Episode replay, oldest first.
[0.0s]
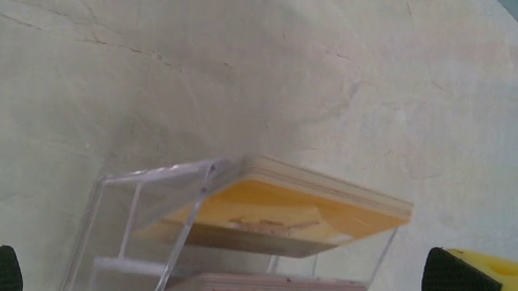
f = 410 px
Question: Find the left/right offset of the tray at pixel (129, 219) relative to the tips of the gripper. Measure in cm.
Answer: For the tray at pixel (129, 219): 4 cm to the left.

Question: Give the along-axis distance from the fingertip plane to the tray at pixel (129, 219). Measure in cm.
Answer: 6 cm along the approach axis.

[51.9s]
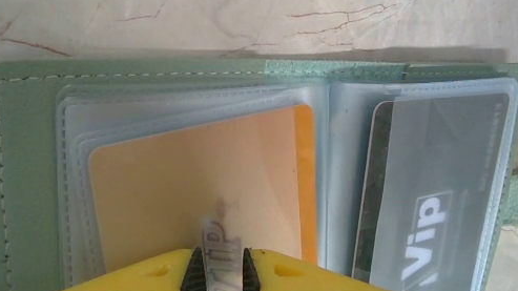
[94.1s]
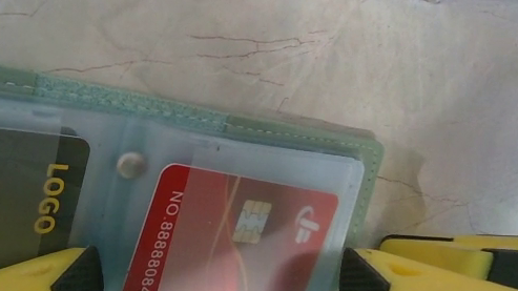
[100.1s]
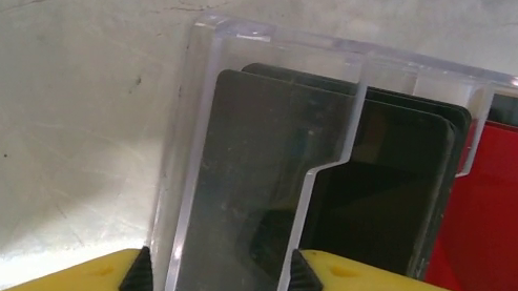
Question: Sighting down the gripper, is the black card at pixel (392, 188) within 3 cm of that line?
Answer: Nope

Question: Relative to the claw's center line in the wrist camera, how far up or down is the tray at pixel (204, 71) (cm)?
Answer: Moving 3 cm up aligns it.

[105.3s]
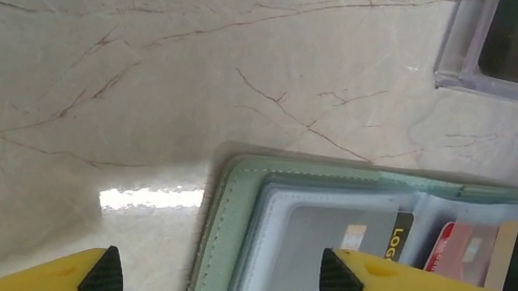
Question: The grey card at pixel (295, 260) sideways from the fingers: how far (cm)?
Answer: Approximately 2 cm to the right.

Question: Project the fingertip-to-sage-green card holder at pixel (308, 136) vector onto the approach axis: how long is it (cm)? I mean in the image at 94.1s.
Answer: Around 4 cm forward.

